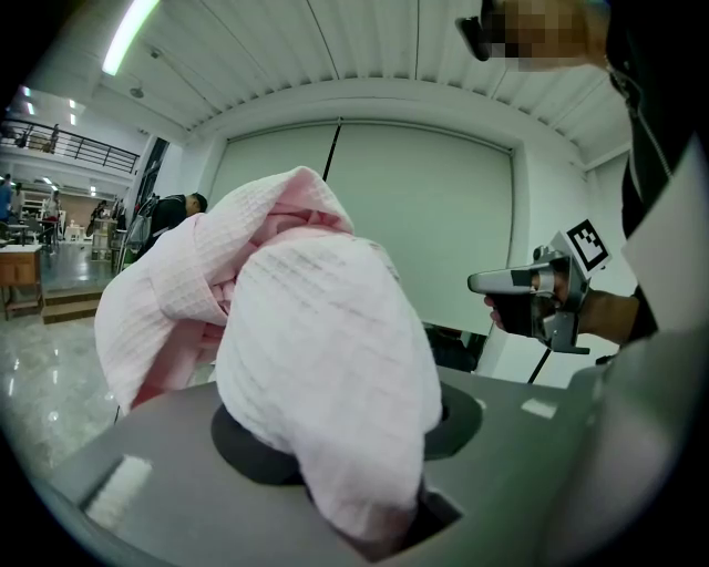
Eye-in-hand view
pixel (x=363, y=235) depth value	139 centimetres
depth of pixel (x=441, y=160)	121 centimetres
camera depth of pixel (x=360, y=154)	134 centimetres
pixel (x=398, y=235) observed depth	134 centimetres
pixel (x=496, y=368) z-depth	100 centimetres
